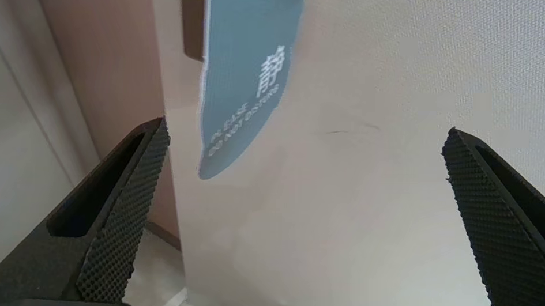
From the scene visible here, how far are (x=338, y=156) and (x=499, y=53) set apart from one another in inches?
6.08

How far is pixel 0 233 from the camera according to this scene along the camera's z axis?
66.5 centimetres

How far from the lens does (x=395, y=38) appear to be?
232mm

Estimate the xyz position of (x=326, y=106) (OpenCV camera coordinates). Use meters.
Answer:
(0.043, -0.037, 0.298)

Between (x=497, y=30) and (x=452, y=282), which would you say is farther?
(x=452, y=282)

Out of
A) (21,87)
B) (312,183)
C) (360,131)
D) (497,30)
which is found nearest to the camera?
(497,30)

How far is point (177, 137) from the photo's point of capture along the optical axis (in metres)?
0.416

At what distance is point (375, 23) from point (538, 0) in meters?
0.084

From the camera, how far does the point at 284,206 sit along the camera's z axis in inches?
17.02

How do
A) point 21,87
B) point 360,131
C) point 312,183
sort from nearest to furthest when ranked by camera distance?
1. point 360,131
2. point 312,183
3. point 21,87

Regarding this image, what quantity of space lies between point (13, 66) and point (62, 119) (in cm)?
15.3

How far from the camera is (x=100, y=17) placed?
548mm

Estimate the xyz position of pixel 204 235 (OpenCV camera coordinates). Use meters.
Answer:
(-0.109, 0.131, 0.589)

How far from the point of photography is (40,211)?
732mm

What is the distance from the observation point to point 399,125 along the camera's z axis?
283 millimetres

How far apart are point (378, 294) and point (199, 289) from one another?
46.2cm

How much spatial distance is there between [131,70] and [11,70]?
17.2 cm

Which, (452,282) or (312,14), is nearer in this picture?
(312,14)

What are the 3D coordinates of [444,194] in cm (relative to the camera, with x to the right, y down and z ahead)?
(14.6, 3.5, 31.7)

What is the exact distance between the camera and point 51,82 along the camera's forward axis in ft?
2.095

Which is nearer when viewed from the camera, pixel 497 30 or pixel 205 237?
pixel 497 30

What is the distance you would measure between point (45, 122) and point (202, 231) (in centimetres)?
35.1

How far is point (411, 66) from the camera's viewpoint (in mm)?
242
